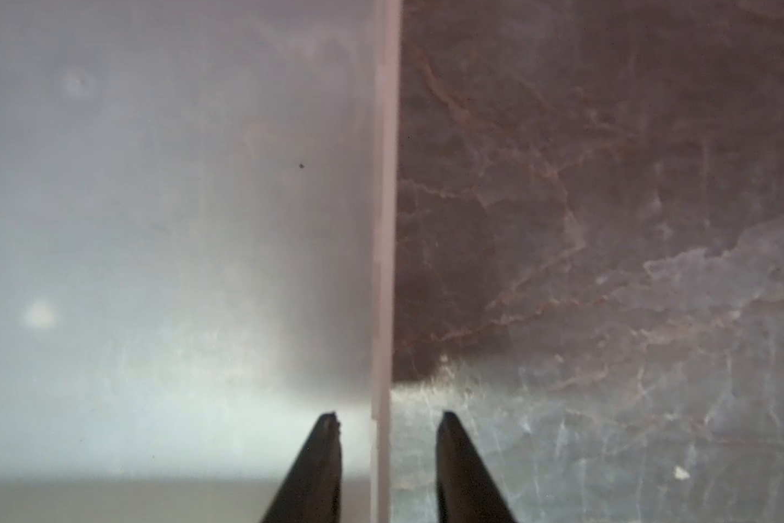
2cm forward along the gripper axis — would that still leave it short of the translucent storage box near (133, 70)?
yes
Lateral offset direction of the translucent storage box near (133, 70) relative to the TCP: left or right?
left
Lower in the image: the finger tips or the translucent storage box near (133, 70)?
the finger tips
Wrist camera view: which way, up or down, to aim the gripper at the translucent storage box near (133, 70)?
up
